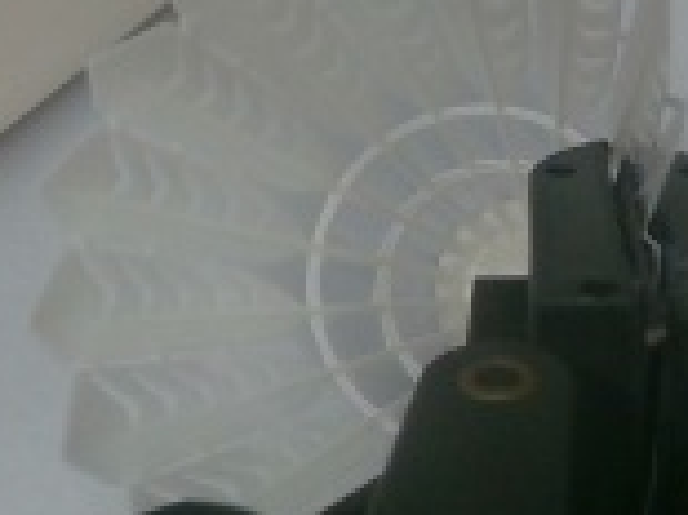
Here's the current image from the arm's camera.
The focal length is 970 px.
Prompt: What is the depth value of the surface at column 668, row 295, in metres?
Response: 0.08

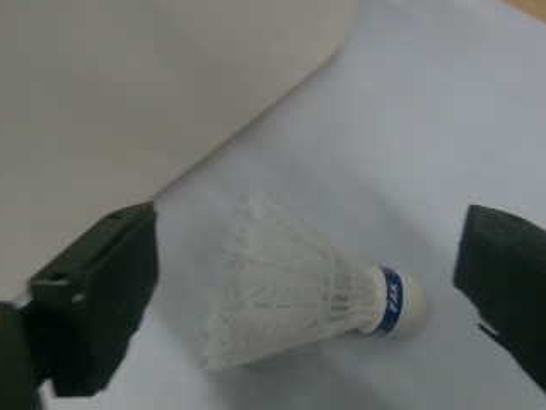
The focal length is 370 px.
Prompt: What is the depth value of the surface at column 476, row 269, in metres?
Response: 0.09

